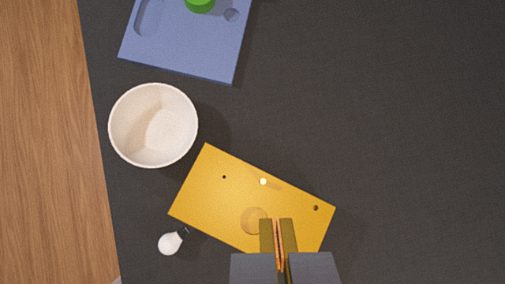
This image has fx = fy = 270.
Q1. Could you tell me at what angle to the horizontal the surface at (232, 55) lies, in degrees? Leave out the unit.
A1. 0

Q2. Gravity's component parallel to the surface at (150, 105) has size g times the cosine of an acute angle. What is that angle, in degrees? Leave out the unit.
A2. 50

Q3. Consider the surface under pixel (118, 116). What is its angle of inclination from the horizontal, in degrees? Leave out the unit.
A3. 64

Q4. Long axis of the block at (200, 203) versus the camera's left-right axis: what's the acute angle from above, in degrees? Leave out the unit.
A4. 26

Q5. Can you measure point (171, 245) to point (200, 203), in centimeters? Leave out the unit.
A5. 7

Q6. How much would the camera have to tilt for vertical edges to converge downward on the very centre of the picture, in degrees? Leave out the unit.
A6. 10

